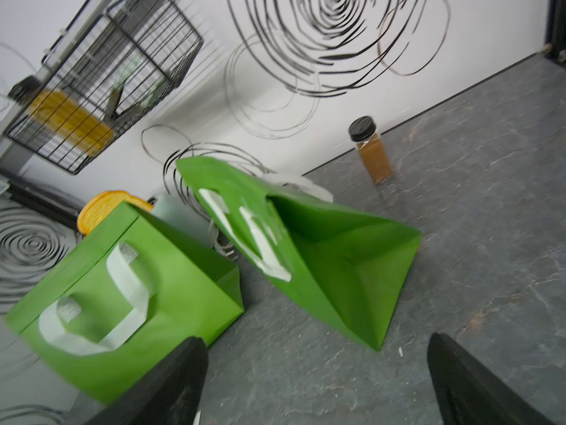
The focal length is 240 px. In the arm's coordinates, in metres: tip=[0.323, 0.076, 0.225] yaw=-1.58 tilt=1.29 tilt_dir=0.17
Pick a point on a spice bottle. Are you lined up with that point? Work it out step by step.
Spice bottle: at (364, 137)
Going straight down, the gripper lands at: (438, 414)
Error right in the image ≈ 0.015 m (as if seen from straight overhead; perspective puts the point's pixel left of the landing spot)
Error up in the image ≈ 0.305 m
Image right, in the arm's axes = (cos(yaw), sin(yaw)) = (cos(-1.58), sin(-1.58)) = (-0.009, -1.000)
Image up, in the arm's axes = (-sin(yaw), cos(yaw)) = (1.000, -0.009)
Move = error right × image right + error up × image up = 0.015 × (-0.009, -1.000) + 0.305 × (1.000, -0.009) = (0.305, -0.018) m
Goal = tip + move = (0.323, 0.076) + (0.305, -0.018) = (0.628, 0.058) m
Length of the move = √(0.305² + (-0.018)²) = 0.306 m
Lined up (within 0.02 m)? 0.306 ≥ 0.02, so no
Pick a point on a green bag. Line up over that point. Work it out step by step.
Green bag: at (166, 295)
Going straight down, the gripper lands at: (438, 414)
Error right in the image ≈ -0.323 m
Error up in the image ≈ 0.135 m
Image right, in the arm's axes = (cos(yaw), sin(yaw)) = (cos(-1.58), sin(-1.58)) = (-0.009, -1.000)
Image up, in the arm's axes = (-sin(yaw), cos(yaw)) = (1.000, -0.009)
Move = error right × image right + error up × image up = -0.323 × (-0.009, -1.000) + 0.135 × (1.000, -0.009) = (0.138, 0.322) m
Goal = tip + move = (0.323, 0.076) + (0.138, 0.322) = (0.461, 0.398) m
Length of the move = √(0.138² + 0.322²) = 0.350 m
Lined up already (within 0.02 m)? 0.350 ≥ 0.02, so no
